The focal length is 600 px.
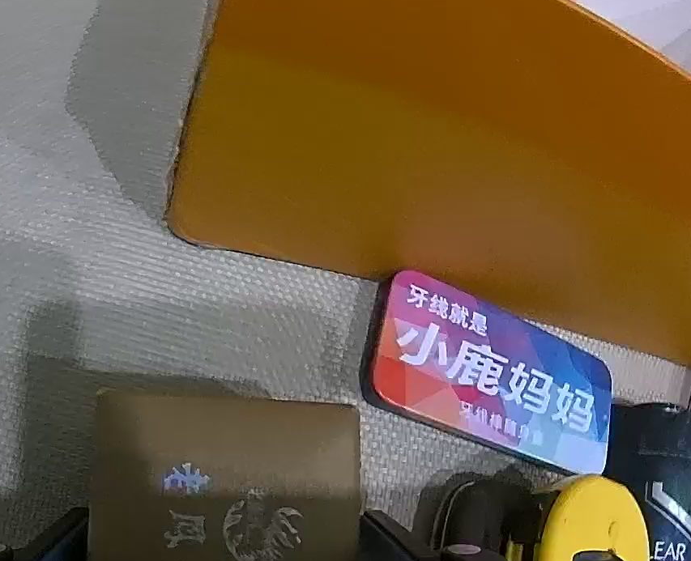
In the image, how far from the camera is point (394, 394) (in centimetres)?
17.7

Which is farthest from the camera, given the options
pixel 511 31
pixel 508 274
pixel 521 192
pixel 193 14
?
pixel 193 14

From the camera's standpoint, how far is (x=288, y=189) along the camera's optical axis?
0.541 ft

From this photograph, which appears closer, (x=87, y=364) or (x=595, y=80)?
(x=595, y=80)

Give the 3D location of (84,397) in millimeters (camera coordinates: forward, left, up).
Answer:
(162, 76, -33)

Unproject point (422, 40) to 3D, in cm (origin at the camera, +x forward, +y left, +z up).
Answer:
(11.6, -1.7, 4.9)

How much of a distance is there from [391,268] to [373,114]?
0.238 feet

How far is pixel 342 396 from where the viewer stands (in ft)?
0.616

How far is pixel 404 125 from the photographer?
139mm

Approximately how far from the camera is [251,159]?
0.154 m

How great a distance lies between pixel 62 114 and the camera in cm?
20.3

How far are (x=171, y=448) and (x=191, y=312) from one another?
69mm

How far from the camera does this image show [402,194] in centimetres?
16.4

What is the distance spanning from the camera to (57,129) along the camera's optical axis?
19.9 centimetres

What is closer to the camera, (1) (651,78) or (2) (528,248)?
(1) (651,78)

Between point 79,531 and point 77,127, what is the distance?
14.9cm

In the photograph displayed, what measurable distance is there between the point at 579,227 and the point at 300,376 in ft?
0.319

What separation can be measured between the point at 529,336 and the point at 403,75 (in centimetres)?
11.3

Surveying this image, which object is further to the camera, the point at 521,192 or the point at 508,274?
the point at 508,274

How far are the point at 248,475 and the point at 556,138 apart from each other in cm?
10.7

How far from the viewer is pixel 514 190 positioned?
0.520 ft

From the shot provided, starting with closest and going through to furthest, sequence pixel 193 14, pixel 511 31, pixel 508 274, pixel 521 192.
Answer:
pixel 511 31
pixel 521 192
pixel 508 274
pixel 193 14

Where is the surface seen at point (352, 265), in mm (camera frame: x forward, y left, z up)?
(199, -2, 5)
